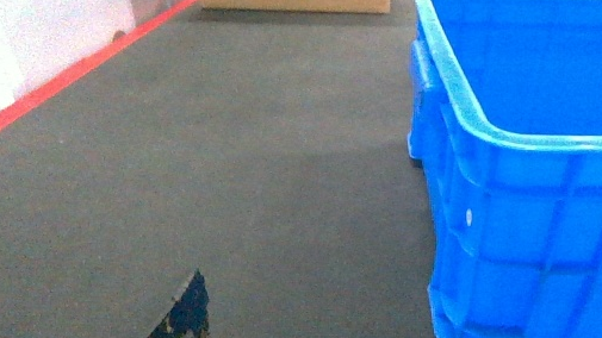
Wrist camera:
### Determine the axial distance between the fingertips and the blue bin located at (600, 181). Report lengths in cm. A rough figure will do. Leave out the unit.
12

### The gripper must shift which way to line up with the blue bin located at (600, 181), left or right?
right

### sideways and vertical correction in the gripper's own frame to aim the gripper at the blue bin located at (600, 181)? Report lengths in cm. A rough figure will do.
right by 10 / down by 5

